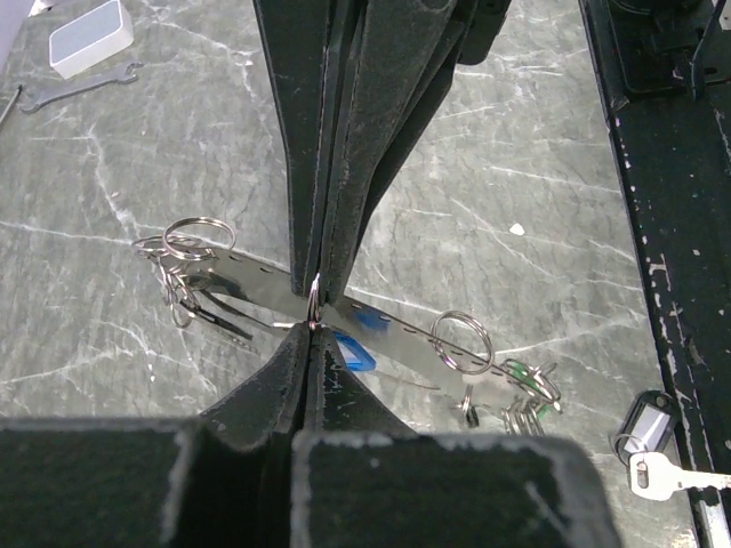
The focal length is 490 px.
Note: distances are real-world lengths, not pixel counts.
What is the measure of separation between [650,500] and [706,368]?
0.085 m

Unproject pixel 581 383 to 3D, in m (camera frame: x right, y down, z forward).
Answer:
(0.135, 0.068, 0.315)

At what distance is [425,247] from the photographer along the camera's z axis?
14.90 inches

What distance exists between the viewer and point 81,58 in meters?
0.577

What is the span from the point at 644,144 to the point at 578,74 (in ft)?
0.275

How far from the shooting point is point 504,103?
414 mm

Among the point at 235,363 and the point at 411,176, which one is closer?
the point at 235,363

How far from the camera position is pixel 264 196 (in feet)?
1.428

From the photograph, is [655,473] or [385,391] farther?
[385,391]

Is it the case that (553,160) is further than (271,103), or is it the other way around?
(271,103)

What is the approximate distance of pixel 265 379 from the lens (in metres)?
0.098

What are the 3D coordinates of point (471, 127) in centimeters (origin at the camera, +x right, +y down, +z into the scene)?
(8.6, -12.1, 41.2)

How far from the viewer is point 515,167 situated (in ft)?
1.270

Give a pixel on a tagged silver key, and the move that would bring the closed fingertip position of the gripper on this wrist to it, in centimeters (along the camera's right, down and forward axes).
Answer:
[653,462], offset (17.8, 8.8, 13.7)

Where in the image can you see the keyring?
[314,301]

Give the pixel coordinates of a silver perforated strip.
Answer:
(401, 333)

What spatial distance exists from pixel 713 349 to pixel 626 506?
0.107m

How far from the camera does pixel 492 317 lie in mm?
344

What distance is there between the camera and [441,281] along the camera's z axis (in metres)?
0.364

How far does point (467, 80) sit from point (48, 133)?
0.476 meters

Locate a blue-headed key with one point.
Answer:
[355,351]
